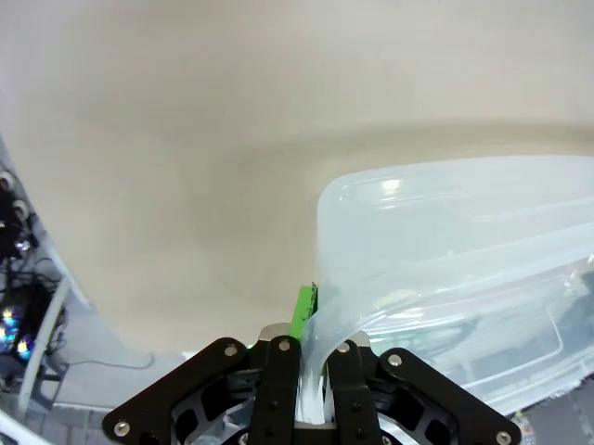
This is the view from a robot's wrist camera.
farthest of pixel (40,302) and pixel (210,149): pixel (40,302)
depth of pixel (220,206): 0.20 metres
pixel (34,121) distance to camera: 0.14 metres
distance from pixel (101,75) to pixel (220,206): 0.10 metres
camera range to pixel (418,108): 0.17 metres
